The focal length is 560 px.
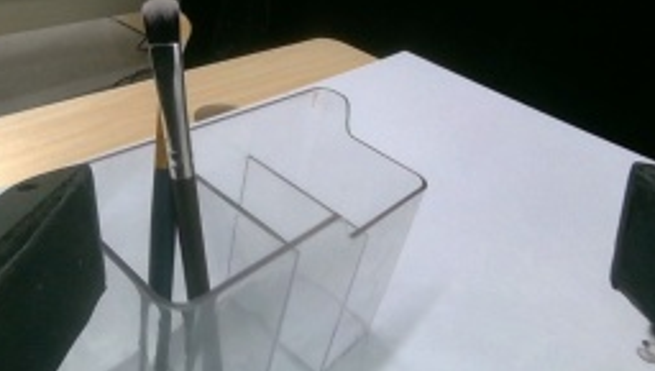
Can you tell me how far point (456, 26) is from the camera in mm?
1188

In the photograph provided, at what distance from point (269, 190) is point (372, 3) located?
1167 mm

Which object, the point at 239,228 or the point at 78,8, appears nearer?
the point at 239,228

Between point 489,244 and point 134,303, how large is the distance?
263 mm

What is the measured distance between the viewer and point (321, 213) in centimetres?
20.3

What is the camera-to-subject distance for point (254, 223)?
0.162 metres

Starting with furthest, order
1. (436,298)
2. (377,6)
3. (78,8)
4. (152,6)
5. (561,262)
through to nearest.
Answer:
(78,8), (377,6), (561,262), (436,298), (152,6)

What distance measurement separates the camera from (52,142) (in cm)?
36.4

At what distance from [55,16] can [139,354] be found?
1601 millimetres

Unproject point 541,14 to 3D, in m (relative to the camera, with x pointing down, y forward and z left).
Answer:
(-0.334, 1.075, -0.415)

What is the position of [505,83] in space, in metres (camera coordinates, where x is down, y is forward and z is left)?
(-0.216, 1.170, -0.373)

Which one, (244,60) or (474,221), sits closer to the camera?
(474,221)

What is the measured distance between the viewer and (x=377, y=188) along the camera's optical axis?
233 mm

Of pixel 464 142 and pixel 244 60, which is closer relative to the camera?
pixel 464 142

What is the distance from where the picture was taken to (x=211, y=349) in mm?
140

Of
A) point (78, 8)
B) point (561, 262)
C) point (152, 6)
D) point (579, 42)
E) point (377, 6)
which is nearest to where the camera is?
point (152, 6)

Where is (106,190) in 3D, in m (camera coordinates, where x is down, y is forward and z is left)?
(0.002, 0.163, 0.066)

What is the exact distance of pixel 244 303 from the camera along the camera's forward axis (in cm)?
14.2

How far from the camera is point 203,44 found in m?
1.445

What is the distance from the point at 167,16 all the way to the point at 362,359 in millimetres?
172

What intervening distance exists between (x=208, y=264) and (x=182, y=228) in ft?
0.073

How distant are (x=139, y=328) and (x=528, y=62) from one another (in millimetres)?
1127

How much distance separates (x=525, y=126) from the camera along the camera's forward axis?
510 mm
